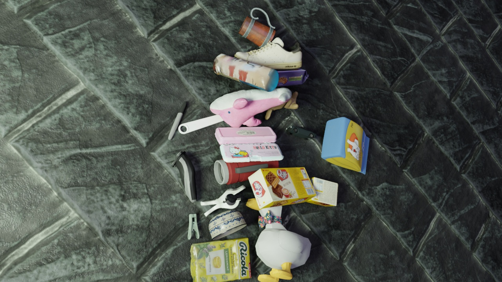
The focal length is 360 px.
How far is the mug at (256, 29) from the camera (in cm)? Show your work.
Edges: (244, 19), (273, 37)
Actual size parallel to the image plane ≈ 12.3 cm
Apparent size = √((273 − 244)² + (37 − 19)²) = 34 px
Distance = focal length × actual size / apparent size = 360 × 12.3 / 34 = 130.2 cm
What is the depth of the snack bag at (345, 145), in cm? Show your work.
Edges: (345, 117), (345, 168)
Actual size parallel to the image plane ≈ 19.2 cm
Apparent size = 168 − 117 = 51 px
Distance = focal length × actual size / apparent size = 360 × 19.2 / 51 = 135.5 cm
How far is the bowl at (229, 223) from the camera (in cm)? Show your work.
Edges: (209, 230), (242, 216)
Actual size parallel to the image plane ≈ 11.0 cm
Apparent size = √((242 − 209)² + (230 − 216)²) = 36 px
Distance = focal length × actual size / apparent size = 360 × 11.0 / 36 = 110.0 cm
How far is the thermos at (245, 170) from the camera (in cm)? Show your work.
Edges: (213, 167), (278, 167)
Actual size parallel to the image plane ≈ 20.6 cm
Apparent size = 278 − 213 = 65 px
Distance = focal length × actual size / apparent size = 360 × 20.6 / 65 = 114.1 cm
